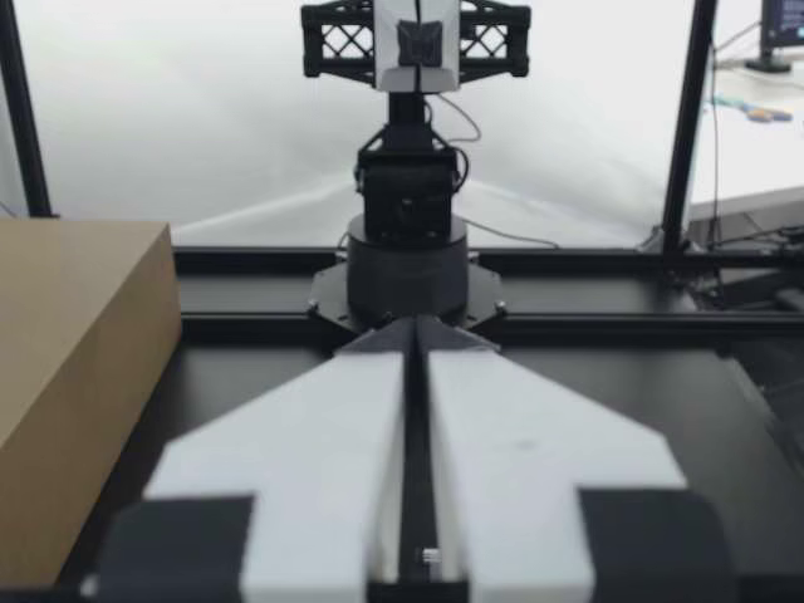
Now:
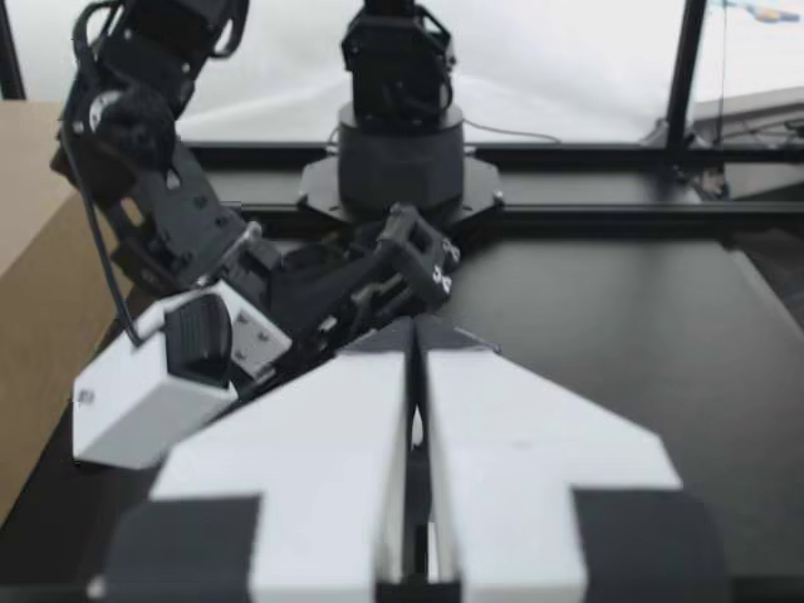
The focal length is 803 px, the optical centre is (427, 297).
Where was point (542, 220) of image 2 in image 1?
[543, 329]
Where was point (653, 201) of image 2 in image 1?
[651, 310]
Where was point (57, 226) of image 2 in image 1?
[80, 351]
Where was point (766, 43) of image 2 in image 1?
[758, 144]
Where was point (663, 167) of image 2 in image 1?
[660, 274]
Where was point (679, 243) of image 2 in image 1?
[676, 352]
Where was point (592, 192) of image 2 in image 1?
[591, 299]
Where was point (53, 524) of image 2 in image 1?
out of view
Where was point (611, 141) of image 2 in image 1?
[609, 246]
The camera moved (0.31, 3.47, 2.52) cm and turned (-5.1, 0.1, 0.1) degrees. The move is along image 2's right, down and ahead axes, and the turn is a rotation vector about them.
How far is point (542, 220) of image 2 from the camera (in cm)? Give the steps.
Same point in image 1: (543, 329)
Lens distortion: small
Without the rotation = (543, 329) rotated by (5.1, -0.1, -0.1) degrees = (542, 257)
Shift in y = 257 - 220 = 37 px
Pixels from centre = 257 - 297 = -40 px
Depth = (focal length * move down - pixels from centre * move ahead) / shift = (803 * 3.47 - (-40) * 2.52) / 37 = (2786.41 - (-100.8)) / 37 = 2887.21 / 37 = 78.0 cm
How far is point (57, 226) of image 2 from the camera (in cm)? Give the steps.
Same point in image 1: (80, 351)
Lens distortion: small
Without the rotation = (80, 351) rotated by (5.1, -0.1, -0.1) degrees = (79, 280)
Shift in y = 280 - 226 = 54 px
Pixels from centre = 280 - 297 = -17 px
Depth = (focal length * move down - pixels from centre * move ahead) / shift = (803 * 3.47 - (-17) * 2.52) / 54 = (2786.41 - (-42.84)) / 54 = 2829.25 / 54 = 52.4 cm
